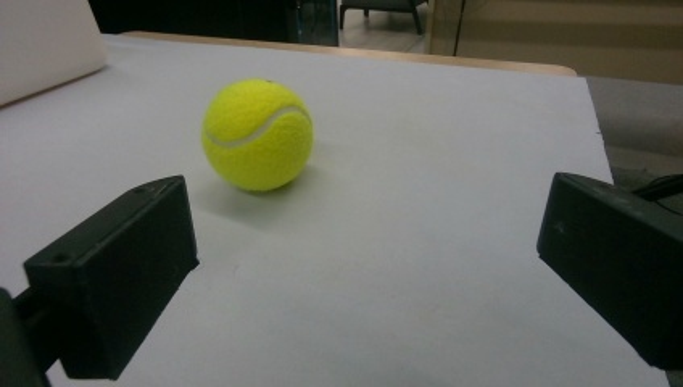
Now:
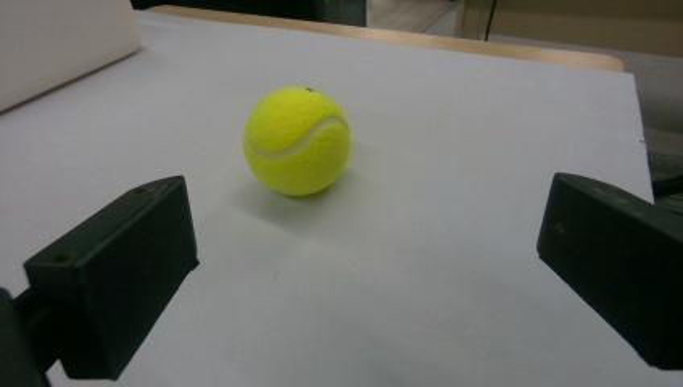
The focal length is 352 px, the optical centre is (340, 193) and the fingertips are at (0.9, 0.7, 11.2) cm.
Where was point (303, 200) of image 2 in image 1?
[266, 196]
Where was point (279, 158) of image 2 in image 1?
[237, 147]
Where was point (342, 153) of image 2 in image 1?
[304, 144]
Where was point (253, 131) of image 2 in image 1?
[210, 122]
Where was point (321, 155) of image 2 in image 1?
[281, 143]
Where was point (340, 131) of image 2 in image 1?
[301, 120]
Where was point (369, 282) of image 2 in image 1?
[336, 273]
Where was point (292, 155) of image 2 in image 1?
[250, 143]
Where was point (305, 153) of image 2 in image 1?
[264, 141]
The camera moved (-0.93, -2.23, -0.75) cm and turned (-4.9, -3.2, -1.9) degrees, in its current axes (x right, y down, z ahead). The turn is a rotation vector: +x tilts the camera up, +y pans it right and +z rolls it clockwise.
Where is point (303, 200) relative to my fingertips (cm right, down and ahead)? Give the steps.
In image 1: (266, 196)
Lens distortion: small
With the camera's turn undone = (266, 196) rotated by (4.9, 3.2, 1.9) degrees = (287, 164)
Parallax in y = 164 - 200 = -36 px
Pixels from centre = 164 - 193 = -29 px
Depth = (focal length * move down - pixels from centre * move ahead) / parallax = (352 * (-2.23) - (-29) * (-0.75)) / (-36) = (-784.96 - 21.75) / (-36) = -806.71 / (-36) = 22.4 cm
Right of the camera = (x - centre x) * depth / focal length = (303 - 340) * 22.4 / 352 = -2.4 cm
Down from the camera = (y - centre y) * depth / focal length = (200 - 193) * 22.4 / 352 = 0.4 cm
From the fingertips = (right, down, depth) - fingertips = (-2.4, 0.4, 22.4) - (0.9, 0.7, 11.2) = (-3.3, -0.3, 11.2) cm
Between the fingers? no
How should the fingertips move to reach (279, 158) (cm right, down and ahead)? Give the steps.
In image 1: (237, 147)
Lens distortion: small
With the camera's turn undone = (237, 147) rotated by (4.9, 3.2, 1.9) degrees = (259, 114)
Parallax in y = 114 - 158 = -44 px
Pixels from centre = 114 - 193 = -79 px
Depth = (focal length * move down - pixels from centre * move ahead) / parallax = (352 * (-2.23) - (-79) * (-0.75)) / (-44) = (-784.96 - 59.25) / (-44) = -844.21 / (-44) = 19.2 cm
Right of the camera = (x - centre x) * depth / focal length = (279 - 340) * 19.2 / 352 = -3.3 cm
Down from the camera = (y - centre y) * depth / focal length = (158 - 193) * 19.2 / 352 = -1.9 cm
From the fingertips = (right, down, depth) - fingertips = (-3.3, -1.9, 19.2) - (0.9, 0.7, 11.2) = (-4.2, -2.6, 8.0) cm
Between the fingers? no
